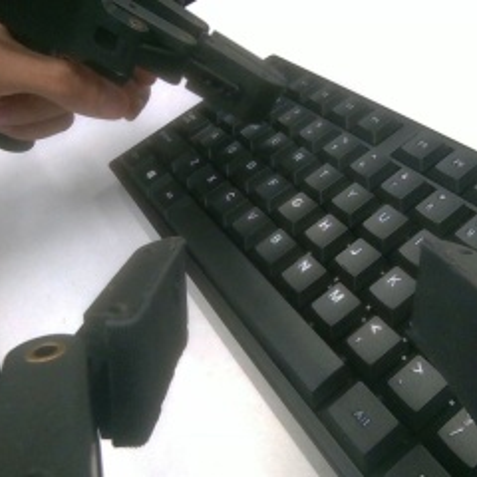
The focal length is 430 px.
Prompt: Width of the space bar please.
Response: 1.7 centimeters.

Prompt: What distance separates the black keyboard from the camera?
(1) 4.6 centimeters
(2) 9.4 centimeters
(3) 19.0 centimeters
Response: (3)

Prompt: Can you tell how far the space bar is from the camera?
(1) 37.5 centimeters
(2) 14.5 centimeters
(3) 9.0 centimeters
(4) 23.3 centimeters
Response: (2)

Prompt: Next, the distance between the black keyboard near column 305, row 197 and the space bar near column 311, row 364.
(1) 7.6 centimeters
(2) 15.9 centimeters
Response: (1)

